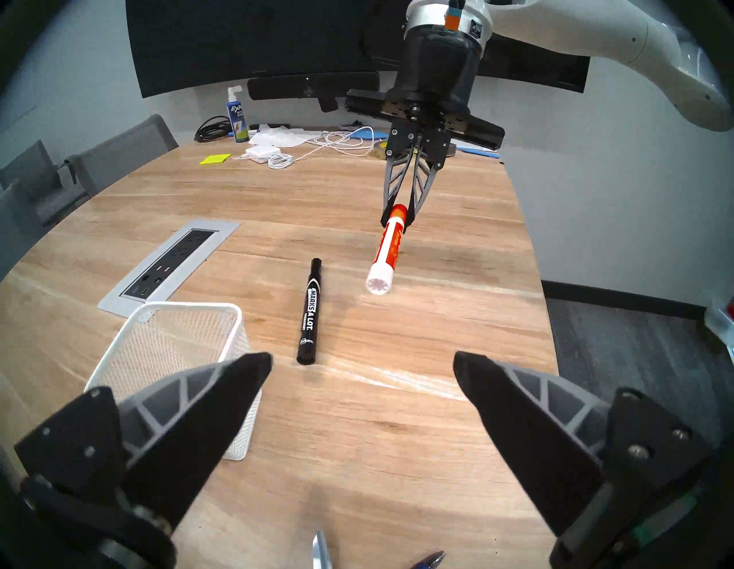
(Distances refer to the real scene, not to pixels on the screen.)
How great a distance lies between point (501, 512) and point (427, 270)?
0.959 ft

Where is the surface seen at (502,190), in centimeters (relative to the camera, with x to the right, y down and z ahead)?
(30.8, -20.6, 60.3)

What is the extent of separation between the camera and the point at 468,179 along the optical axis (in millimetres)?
649

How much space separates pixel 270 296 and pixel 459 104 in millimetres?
301

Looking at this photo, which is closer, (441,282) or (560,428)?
(560,428)

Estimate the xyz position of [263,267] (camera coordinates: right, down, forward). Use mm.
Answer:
(-152, -22, 409)

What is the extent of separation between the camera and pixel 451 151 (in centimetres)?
75.6

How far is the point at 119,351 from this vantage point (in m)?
0.176

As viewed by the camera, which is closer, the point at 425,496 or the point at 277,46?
the point at 425,496

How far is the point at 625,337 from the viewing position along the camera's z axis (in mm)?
1180

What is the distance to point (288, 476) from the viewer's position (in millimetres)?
210

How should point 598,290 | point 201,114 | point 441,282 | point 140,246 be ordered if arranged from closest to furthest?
point 441,282 → point 140,246 → point 201,114 → point 598,290

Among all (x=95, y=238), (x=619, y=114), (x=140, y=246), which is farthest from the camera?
(x=619, y=114)

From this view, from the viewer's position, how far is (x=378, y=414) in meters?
0.249

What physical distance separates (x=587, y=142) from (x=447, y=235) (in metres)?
0.904

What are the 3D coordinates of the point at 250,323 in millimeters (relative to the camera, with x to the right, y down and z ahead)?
(-140, 49, 330)

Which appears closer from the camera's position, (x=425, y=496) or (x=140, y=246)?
(x=425, y=496)

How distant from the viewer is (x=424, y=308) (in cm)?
34.6

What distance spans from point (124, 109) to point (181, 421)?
1.856 meters

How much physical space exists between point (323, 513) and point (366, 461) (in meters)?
0.052

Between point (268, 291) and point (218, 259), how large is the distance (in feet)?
0.422

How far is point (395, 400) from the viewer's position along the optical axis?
0.259 meters

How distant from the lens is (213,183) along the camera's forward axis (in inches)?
26.23
